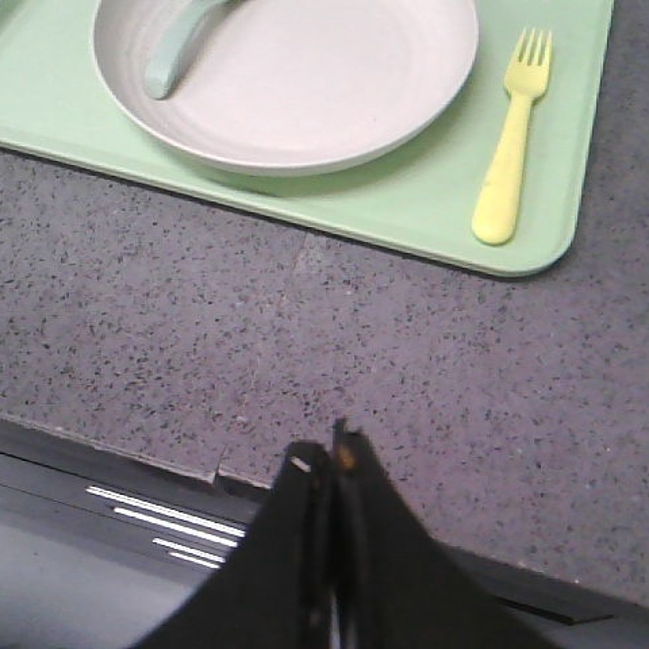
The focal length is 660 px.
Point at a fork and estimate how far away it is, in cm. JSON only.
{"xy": [527, 75], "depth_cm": 40.0}
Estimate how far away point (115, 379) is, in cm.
31.4
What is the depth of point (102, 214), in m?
0.361
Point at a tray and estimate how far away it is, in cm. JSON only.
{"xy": [19, 87], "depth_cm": 40.3}
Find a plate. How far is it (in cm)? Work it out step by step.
Position in the image: (299, 87)
Edge pixels: (107, 87), (460, 87)
Apparent size = 460 - 107 = 353 px
Real size ≈ 19.3 cm
Distance = focal length * real size / apparent size = 660 * 19.3 / 353 = 36.1 cm
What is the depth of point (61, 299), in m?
0.335
